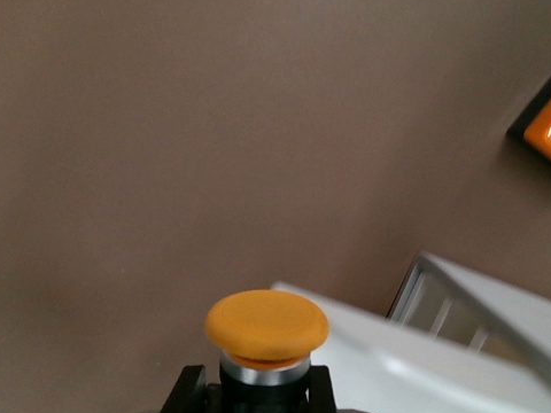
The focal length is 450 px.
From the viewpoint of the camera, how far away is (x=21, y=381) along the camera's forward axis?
47.8cm

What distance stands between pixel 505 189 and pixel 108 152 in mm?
384

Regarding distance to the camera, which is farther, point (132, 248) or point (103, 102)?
point (132, 248)

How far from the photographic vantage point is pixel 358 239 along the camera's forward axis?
43.9cm

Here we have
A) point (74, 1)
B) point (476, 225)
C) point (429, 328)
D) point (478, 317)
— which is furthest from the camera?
point (476, 225)

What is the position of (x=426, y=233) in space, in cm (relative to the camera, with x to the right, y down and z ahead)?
(15.0, 2.7, 43.7)

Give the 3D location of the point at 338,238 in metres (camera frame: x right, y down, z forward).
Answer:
(0.062, 0.032, 0.440)

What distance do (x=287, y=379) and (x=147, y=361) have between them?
15.11 inches

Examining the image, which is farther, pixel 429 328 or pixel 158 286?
pixel 158 286

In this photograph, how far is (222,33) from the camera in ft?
1.32

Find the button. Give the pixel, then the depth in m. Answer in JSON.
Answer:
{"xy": [266, 326], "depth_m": 0.135}

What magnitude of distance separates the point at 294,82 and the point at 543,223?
0.28 meters

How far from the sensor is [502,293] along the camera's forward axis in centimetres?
37.4

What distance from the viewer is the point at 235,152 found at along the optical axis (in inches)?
16.72

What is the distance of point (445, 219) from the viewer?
43.3 cm

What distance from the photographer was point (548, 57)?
0.40 metres

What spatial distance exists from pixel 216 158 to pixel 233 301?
29.1 cm

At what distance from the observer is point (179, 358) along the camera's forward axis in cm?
46.8
